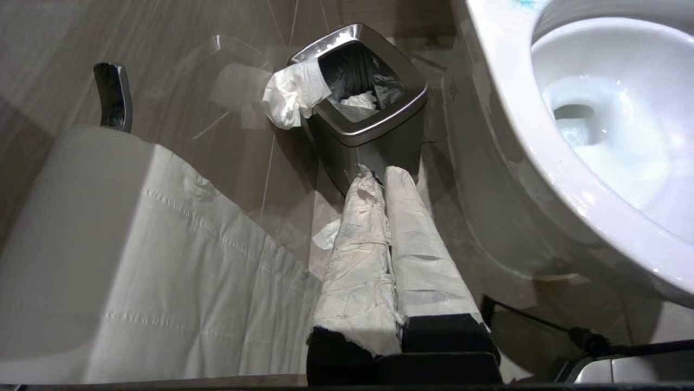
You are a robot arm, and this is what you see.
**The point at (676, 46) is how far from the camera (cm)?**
46.8

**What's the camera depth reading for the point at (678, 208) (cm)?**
43.3

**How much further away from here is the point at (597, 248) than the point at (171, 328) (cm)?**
15.7

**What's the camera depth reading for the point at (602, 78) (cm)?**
53.1

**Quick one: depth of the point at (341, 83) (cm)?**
69.1

